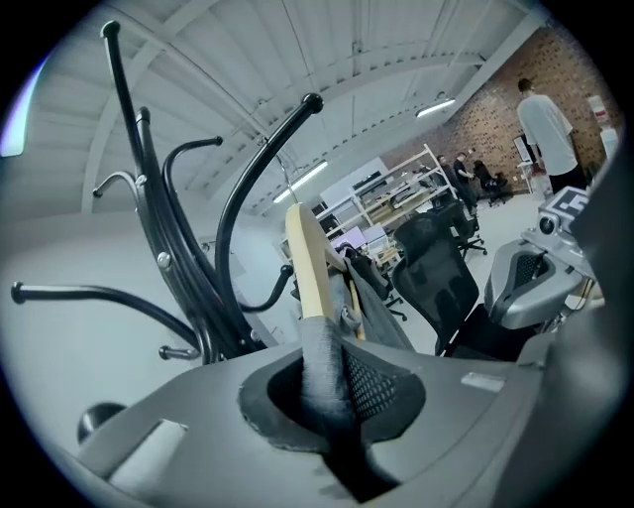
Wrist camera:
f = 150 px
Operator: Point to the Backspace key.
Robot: Not in view.
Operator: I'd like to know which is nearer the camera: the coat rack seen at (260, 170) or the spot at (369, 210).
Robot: The coat rack seen at (260, 170).
